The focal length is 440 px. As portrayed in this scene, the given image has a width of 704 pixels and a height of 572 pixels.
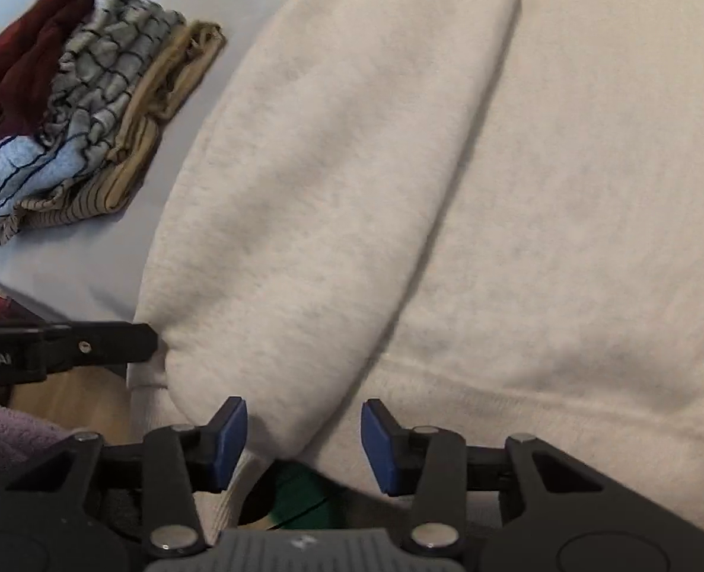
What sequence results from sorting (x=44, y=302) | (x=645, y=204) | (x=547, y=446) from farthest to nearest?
(x=44, y=302)
(x=645, y=204)
(x=547, y=446)

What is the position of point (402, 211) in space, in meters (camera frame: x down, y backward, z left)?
(-0.032, -0.188, -0.022)

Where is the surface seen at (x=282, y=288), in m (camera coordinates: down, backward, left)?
(0.001, -0.189, 0.030)

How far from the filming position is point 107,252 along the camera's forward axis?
0.298 m

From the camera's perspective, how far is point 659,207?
6.03 inches

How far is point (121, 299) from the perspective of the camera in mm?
269

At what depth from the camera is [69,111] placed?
10.93 inches

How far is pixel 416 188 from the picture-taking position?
191 mm

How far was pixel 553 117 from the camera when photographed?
7.59 inches

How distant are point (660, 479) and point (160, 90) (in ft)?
1.413

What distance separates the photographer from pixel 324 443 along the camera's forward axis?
169 mm

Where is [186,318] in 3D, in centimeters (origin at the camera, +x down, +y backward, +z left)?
(1.5, -20.3, 7.9)

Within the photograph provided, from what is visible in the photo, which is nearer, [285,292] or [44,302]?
[285,292]

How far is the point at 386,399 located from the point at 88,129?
1.008ft

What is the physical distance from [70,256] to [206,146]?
0.191m

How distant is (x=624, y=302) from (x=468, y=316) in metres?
0.062

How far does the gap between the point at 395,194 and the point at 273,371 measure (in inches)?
3.63

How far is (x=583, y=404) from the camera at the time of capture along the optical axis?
0.138 meters

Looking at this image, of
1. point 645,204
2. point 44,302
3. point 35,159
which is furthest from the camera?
point 44,302

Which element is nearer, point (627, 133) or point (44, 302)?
point (627, 133)

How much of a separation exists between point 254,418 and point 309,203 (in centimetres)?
10.1

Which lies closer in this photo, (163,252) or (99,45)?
(163,252)

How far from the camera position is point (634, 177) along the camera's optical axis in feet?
0.537
